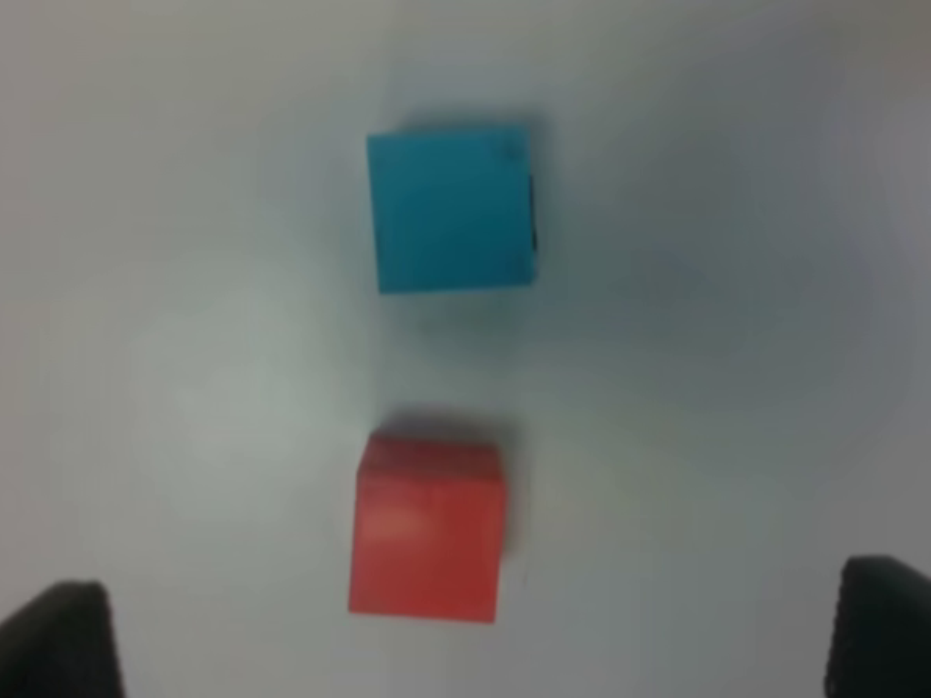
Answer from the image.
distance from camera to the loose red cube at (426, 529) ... 25.3 centimetres
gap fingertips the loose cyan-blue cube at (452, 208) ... 13.9 centimetres
